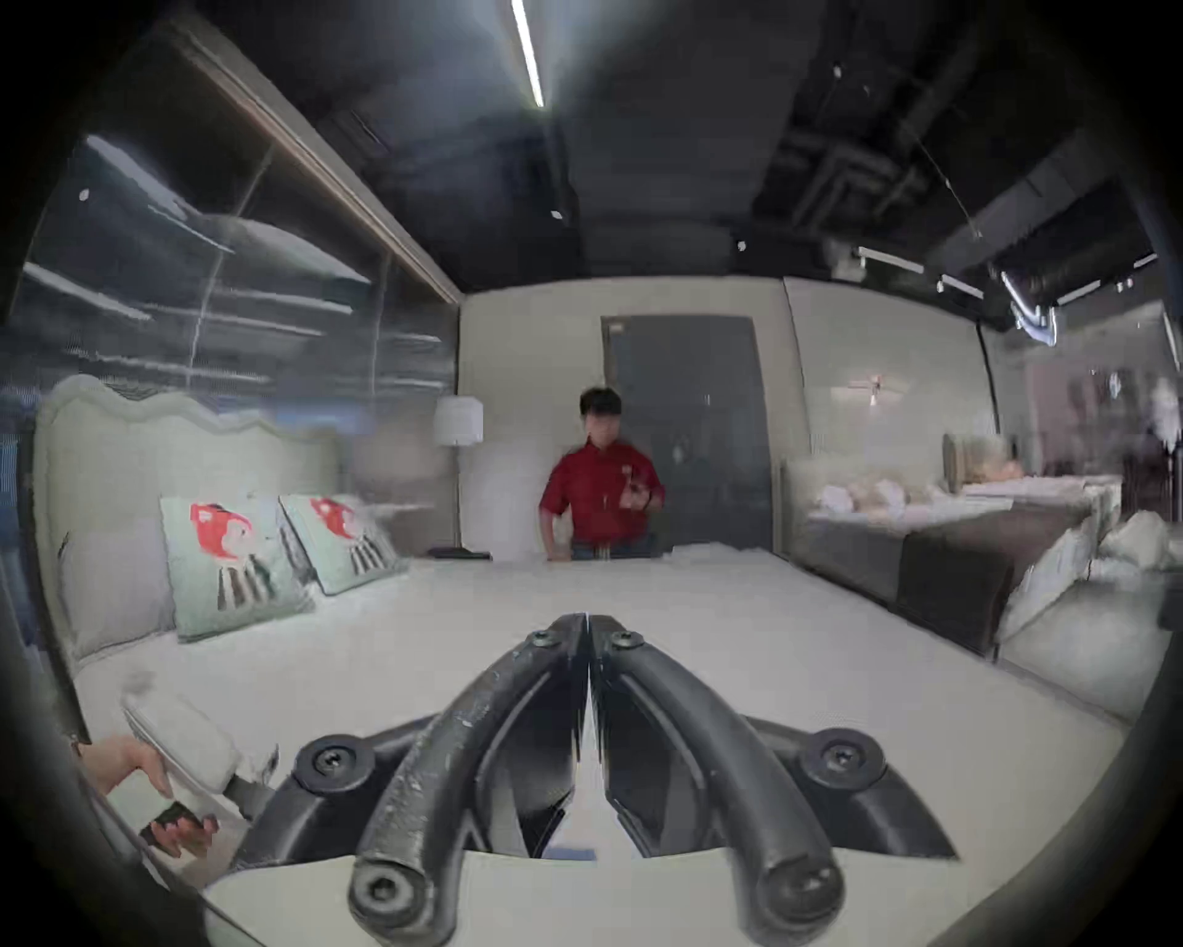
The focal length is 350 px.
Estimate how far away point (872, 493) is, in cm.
221.3
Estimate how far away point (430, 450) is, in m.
2.568
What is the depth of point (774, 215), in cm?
270.4
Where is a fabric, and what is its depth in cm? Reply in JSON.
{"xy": [589, 481], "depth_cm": 165.8}
